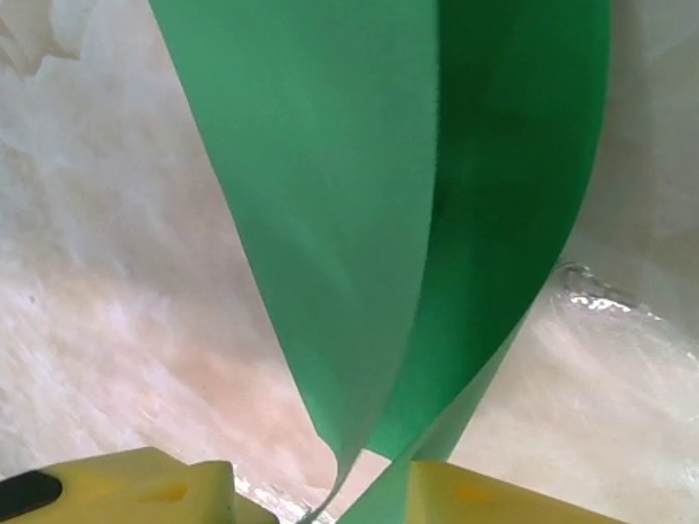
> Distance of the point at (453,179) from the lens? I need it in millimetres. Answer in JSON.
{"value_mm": 111}
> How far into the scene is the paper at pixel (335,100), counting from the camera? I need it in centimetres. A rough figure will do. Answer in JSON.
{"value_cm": 12}
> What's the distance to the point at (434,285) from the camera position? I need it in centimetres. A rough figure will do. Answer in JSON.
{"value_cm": 12}
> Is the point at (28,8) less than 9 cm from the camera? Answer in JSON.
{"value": false}
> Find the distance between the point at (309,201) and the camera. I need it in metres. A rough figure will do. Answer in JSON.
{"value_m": 0.13}
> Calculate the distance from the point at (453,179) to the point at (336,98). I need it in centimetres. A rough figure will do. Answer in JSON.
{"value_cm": 3}
